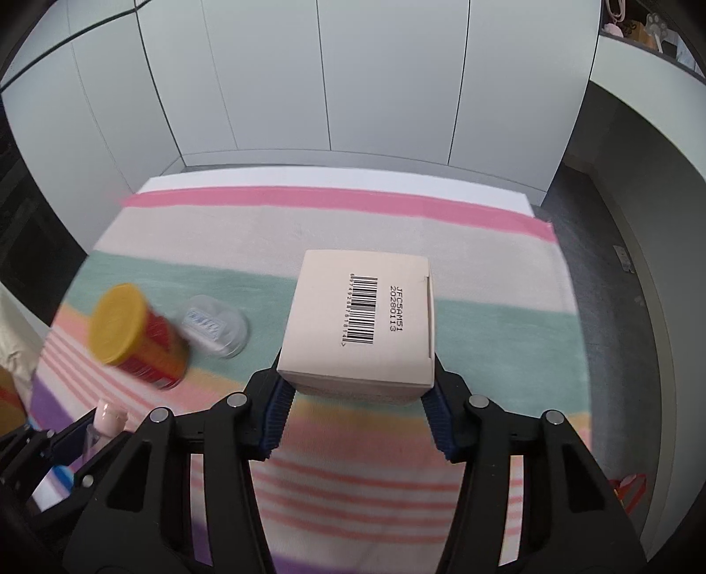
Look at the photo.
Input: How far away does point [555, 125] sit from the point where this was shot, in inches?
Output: 24.8in.
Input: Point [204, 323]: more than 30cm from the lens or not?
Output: No.
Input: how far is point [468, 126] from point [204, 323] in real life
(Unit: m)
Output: 0.962m.
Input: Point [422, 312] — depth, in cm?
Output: 9.3cm.
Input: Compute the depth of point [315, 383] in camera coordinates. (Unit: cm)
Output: 9.1cm.
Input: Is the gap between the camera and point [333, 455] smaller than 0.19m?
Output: Yes.
